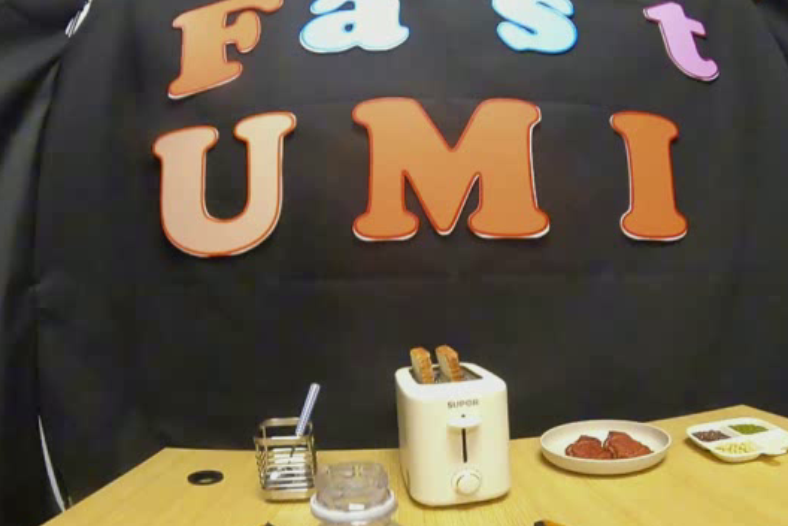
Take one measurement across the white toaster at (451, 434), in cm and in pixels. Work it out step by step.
Actual span ≈ 11.9 cm
Opposite edges: (398, 439), (508, 429)
Span in the image = √((508 − 398)² + (439 − 429)²) = 110 px
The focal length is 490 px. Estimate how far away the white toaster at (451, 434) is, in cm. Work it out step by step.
Depth = focal length × actual span / span in the image = 490 × 11.9 / 110 = 53.0 cm
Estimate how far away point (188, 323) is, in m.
0.80
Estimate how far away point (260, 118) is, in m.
0.78
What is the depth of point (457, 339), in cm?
78.5
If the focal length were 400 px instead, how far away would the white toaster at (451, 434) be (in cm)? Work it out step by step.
Depth = focal length × actual span / span in the image = 400 × 11.9 / 110 = 43.3 cm
